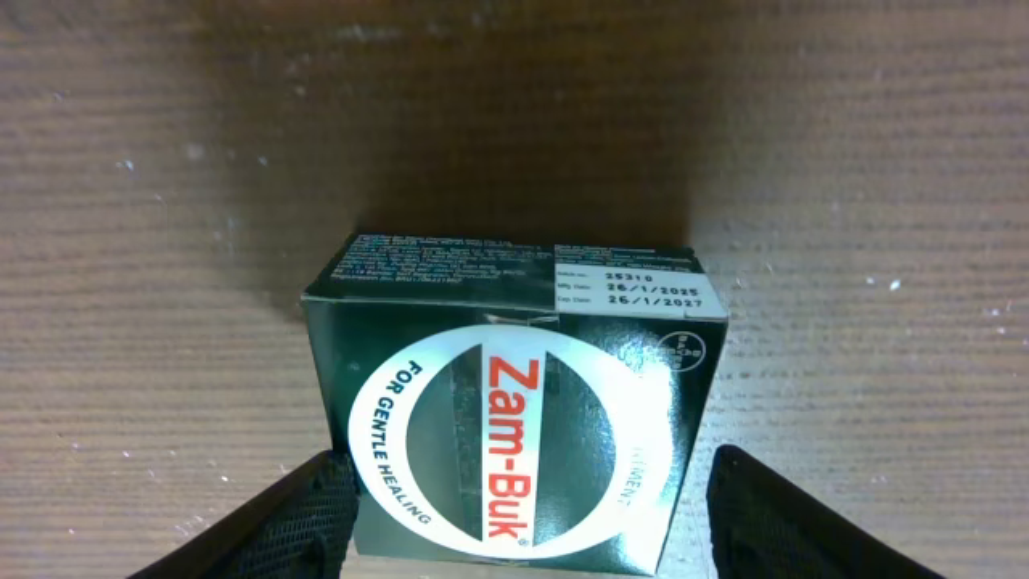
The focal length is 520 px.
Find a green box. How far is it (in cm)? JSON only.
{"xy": [516, 359], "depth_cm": 7.8}
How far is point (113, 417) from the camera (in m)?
0.119
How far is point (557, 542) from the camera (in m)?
0.100
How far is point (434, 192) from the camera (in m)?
0.091
